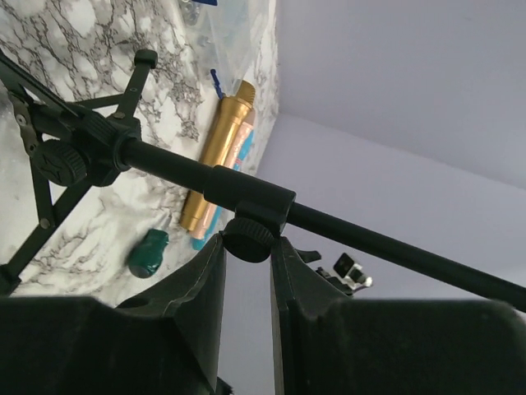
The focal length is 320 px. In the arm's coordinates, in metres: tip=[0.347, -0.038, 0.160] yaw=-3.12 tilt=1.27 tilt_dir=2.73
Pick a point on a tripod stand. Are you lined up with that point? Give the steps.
Tripod stand: pixel (246, 192)
Spot straight below the gripper: (88, 186)
Gap right in the image ≈ 0.018 m
Gap up in the image ≈ 0.015 m
Image right, in the arm's axes = (cos(yaw), sin(yaw)) = (cos(-3.12), sin(-3.12)) = (-1.000, -0.022)
Image up, in the arm's axes = (-sin(yaw), cos(yaw)) = (0.022, -1.000)
Move = gap right × image right + gap up × image up = 0.018 × (-1.000, -0.022) + 0.015 × (0.022, -1.000) = (-0.018, -0.015) m
Target = tip + move = (0.347, -0.038) + (-0.018, -0.015) = (0.329, -0.053) m
Length of the move = √((-0.018)² + (-0.015)²) = 0.023 m
Lined up (within 0.02 m)? 0.023 ≥ 0.02, so no
